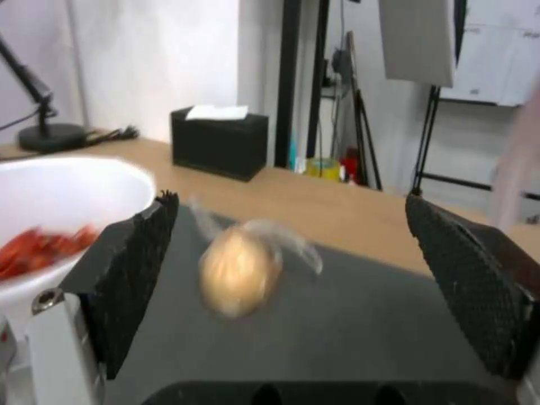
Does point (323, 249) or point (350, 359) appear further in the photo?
point (323, 249)

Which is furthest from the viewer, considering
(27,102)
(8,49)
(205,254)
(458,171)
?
(458,171)

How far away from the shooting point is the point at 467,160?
2421mm

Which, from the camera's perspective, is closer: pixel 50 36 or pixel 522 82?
pixel 50 36

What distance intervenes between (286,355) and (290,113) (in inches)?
23.56

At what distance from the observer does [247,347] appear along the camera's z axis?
0.921 ft

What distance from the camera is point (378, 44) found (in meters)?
2.411

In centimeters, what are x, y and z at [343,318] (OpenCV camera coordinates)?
(8.4, 10.2, 32.1)

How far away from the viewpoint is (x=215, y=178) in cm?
60.7

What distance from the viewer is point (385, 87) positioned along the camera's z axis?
2490mm

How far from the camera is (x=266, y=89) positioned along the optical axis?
84.5cm

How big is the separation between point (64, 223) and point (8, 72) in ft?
2.623

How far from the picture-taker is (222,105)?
0.693m

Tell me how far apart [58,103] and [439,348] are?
1.022 m

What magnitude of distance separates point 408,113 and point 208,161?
2.391 metres

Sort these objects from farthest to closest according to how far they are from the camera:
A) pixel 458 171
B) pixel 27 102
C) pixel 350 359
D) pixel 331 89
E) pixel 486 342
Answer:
pixel 458 171
pixel 331 89
pixel 27 102
pixel 350 359
pixel 486 342

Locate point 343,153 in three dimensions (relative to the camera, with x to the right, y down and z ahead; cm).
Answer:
(69.8, -36.4, 268.0)

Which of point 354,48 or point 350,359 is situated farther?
point 354,48

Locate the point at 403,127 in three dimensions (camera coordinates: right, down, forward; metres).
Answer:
(1.212, -0.524, 2.523)

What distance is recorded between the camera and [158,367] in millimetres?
256

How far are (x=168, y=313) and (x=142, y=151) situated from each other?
488 mm

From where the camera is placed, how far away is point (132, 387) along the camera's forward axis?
0.239 metres

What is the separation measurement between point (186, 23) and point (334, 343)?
64.0cm
